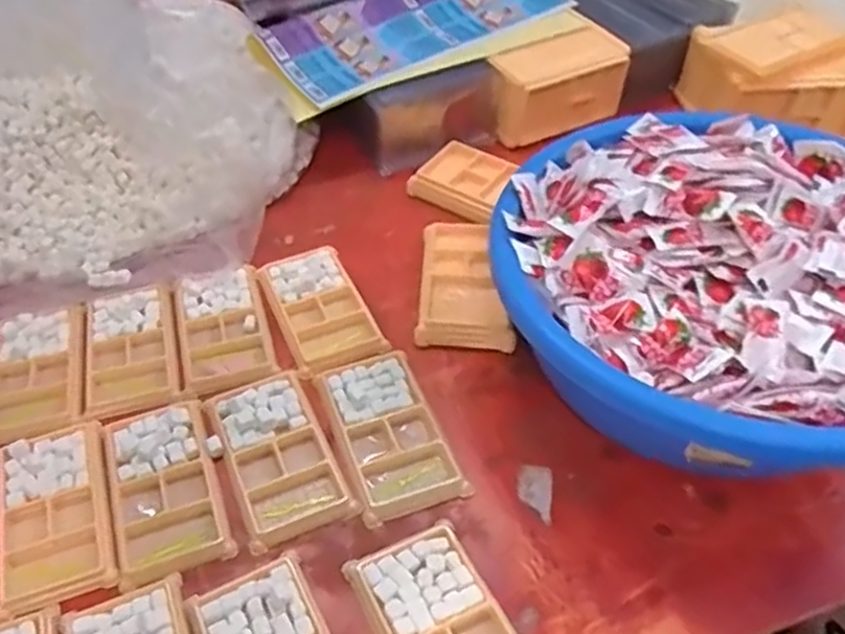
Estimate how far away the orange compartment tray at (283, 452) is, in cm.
52.4
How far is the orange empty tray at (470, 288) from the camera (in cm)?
62.5
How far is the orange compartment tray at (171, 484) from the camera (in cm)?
51.3
